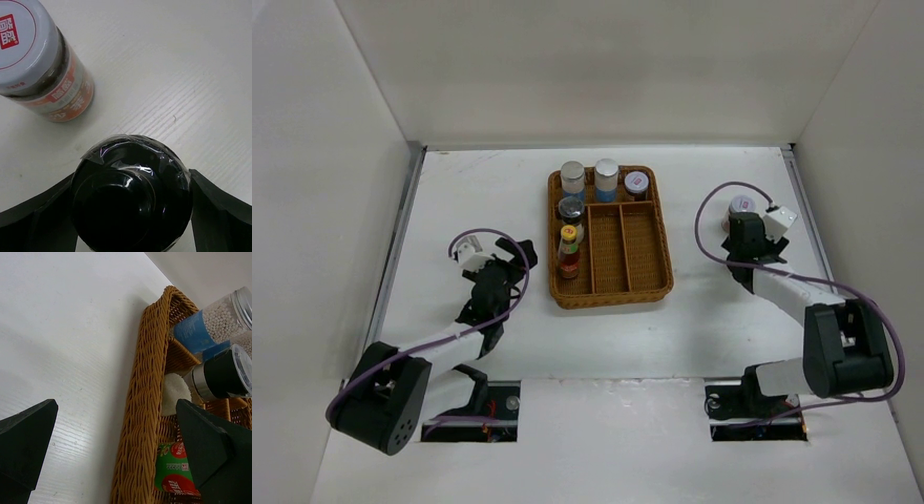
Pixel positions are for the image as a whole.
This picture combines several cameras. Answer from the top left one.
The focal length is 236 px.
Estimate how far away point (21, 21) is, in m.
0.136
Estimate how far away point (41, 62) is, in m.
0.136
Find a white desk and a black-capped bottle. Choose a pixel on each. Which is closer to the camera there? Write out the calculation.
White desk: at (221, 71), depth ≈ 22.5 cm
Black-capped bottle: at (128, 209), depth ≈ 8.8 cm
Comparison: 8.8 < 22.5
Answer: black-capped bottle
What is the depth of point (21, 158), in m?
0.224
